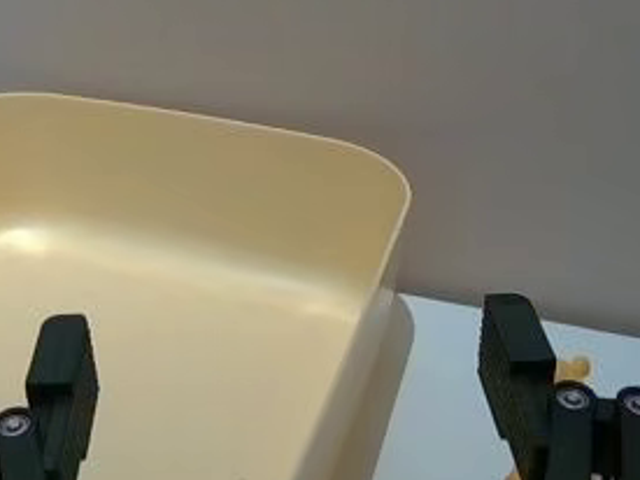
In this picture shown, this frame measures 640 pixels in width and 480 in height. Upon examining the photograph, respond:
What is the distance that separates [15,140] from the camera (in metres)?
0.460

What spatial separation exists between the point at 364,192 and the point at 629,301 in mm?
135

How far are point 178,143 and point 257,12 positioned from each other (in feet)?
0.249

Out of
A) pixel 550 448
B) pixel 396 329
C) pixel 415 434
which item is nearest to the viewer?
pixel 550 448

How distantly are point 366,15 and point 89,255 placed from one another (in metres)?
0.191

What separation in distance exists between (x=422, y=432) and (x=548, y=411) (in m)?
0.234

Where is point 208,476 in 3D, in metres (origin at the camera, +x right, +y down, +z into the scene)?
(-0.043, 0.090, 0.361)

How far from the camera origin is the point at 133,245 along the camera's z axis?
472 millimetres

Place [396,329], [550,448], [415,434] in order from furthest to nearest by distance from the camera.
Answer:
[396,329]
[415,434]
[550,448]

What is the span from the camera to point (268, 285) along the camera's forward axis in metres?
0.454

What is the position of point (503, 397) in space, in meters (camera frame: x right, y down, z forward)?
(0.032, 0.027, 0.169)

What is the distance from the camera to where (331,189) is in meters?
0.427

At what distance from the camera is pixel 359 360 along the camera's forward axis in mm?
342

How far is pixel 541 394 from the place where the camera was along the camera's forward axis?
0.163 meters

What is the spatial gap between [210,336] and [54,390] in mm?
267

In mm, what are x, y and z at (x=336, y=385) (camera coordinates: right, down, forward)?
(5, 47, 306)

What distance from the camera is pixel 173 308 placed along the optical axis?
17.41 inches

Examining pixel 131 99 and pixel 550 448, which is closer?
pixel 550 448

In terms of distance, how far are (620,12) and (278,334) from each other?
0.203m

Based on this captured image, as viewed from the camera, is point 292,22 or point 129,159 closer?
point 292,22

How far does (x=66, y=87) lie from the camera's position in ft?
1.529

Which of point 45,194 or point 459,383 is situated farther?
point 45,194

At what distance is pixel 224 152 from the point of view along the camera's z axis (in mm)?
437
